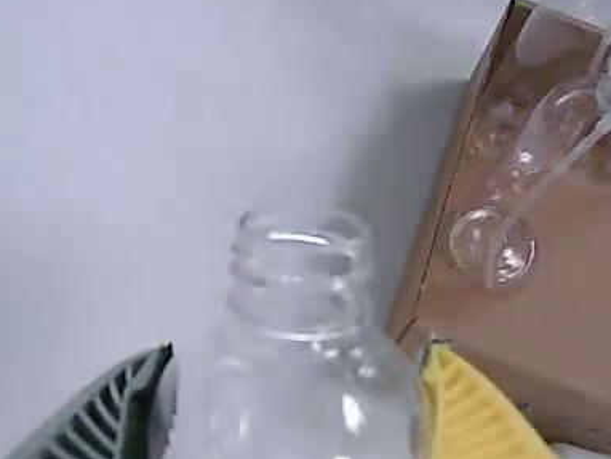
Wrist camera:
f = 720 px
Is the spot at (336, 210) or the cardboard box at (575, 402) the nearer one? the cardboard box at (575, 402)
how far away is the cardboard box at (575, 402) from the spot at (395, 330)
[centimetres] 6.1 centimeters
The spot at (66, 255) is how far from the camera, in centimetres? 28.4 centimeters
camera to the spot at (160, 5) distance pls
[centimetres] 35.3 centimeters
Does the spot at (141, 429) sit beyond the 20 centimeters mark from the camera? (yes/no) no
